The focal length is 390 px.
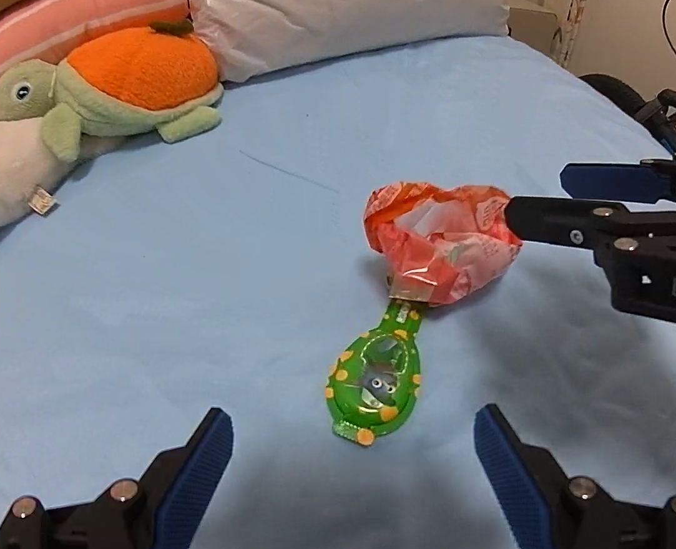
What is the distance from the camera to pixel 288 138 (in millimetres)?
316

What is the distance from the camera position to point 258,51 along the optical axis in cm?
35.5

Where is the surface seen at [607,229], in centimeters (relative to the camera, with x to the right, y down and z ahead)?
(8.4, -1.6, 9.9)

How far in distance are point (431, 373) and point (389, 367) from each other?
26mm

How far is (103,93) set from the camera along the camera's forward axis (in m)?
0.268

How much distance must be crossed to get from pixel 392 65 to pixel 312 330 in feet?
1.166

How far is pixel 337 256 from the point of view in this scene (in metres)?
0.240

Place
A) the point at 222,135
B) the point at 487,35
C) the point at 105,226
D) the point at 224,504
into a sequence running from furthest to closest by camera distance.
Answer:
the point at 487,35, the point at 222,135, the point at 105,226, the point at 224,504

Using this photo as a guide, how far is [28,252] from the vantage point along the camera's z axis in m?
0.253

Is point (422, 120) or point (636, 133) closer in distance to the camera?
point (422, 120)

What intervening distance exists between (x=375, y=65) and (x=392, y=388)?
38.5 cm

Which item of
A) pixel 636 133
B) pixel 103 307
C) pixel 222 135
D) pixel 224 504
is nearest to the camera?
pixel 224 504

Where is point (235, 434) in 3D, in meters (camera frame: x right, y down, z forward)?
(-0.053, 0.080, 0.177)

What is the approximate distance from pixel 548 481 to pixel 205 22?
446mm

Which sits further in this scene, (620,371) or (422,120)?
(422,120)

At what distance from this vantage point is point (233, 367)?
0.198 metres

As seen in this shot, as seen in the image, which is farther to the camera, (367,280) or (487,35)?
(487,35)

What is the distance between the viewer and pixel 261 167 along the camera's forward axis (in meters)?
0.294

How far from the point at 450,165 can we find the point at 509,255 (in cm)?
13.0

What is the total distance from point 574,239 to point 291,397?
150 mm

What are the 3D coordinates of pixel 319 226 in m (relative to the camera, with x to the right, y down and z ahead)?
(-0.013, -0.032, 0.255)

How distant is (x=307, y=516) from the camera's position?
0.153 m

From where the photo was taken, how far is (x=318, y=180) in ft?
0.924
